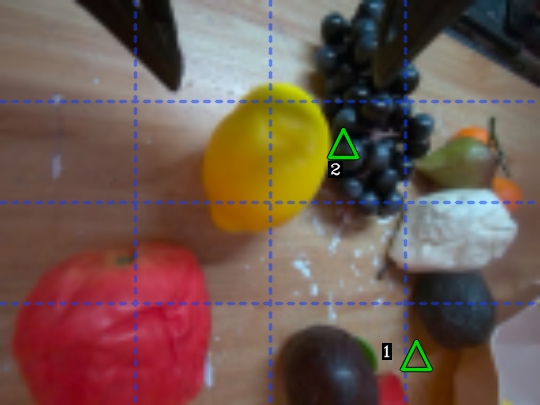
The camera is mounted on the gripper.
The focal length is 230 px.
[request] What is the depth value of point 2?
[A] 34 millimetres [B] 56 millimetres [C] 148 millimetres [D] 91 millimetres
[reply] C
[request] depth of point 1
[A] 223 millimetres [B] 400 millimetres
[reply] A
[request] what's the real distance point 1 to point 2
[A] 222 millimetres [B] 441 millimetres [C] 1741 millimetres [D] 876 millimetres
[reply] A
